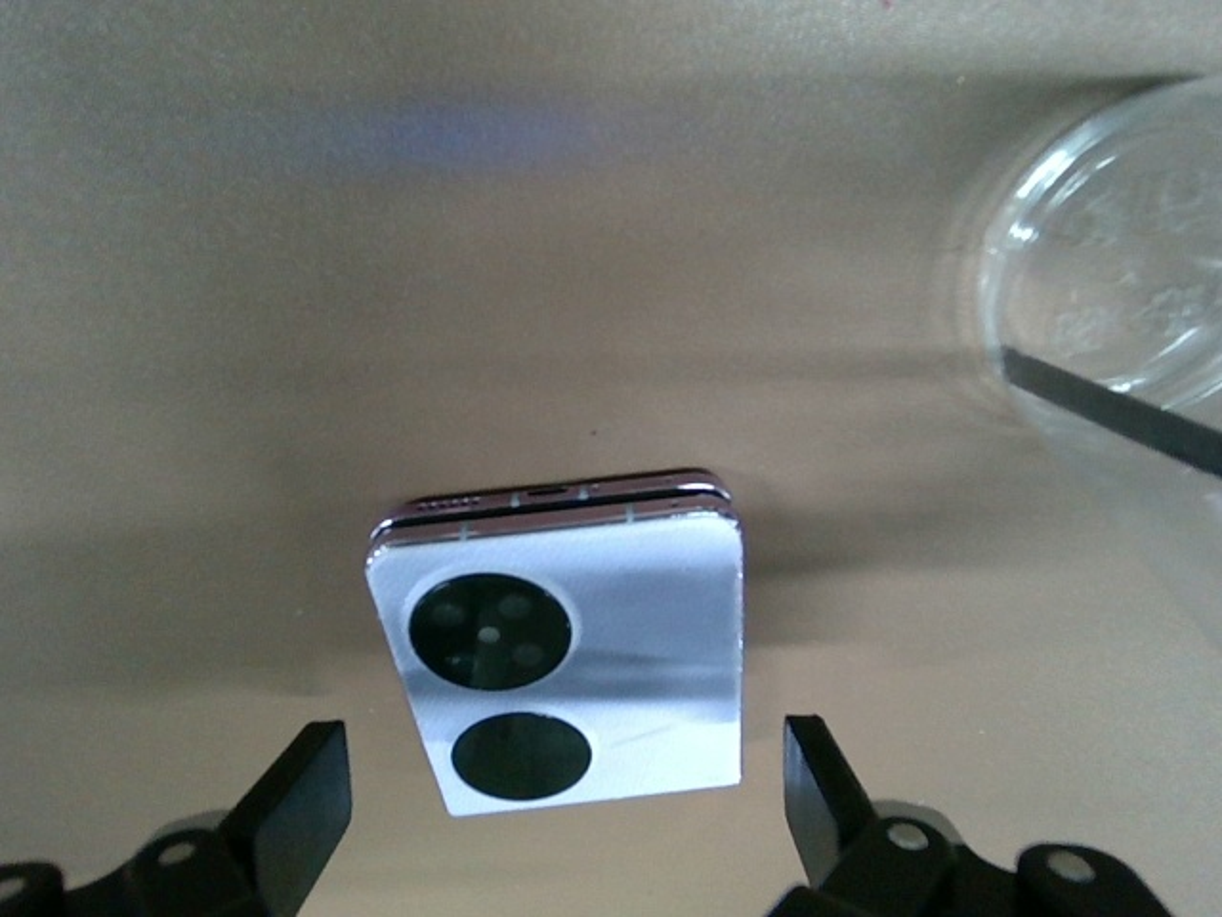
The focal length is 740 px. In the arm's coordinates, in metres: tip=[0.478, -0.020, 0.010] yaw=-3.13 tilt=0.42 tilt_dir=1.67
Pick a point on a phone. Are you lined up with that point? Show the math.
Phone: at (558, 658)
Where the gripper would land: (567, 726)
Gap right in the picture: about -0.001 m
Gap up in the picture: about 0.021 m
Picture right, in the arm's axes = (cos(yaw), sin(yaw)) = (cos(-3.13), sin(-3.13)) = (-1.000, -0.012)
Picture up, in the arm's axes = (-sin(yaw), cos(yaw)) = (0.012, -1.000)
Move = gap right * picture right + gap up * picture up = -0.001 * (-1.000, -0.012) + 0.021 * (0.012, -1.000) = (0.001, -0.021) m
Goal = tip + move = (0.478, -0.020) + (0.001, -0.021) = (0.479, -0.041) m
Distance to move = sqrt(0.001^2 + (-0.021)^2) = 0.021 m
Lined up (within 0.02 m)? 0.021 >= 0.02, so no
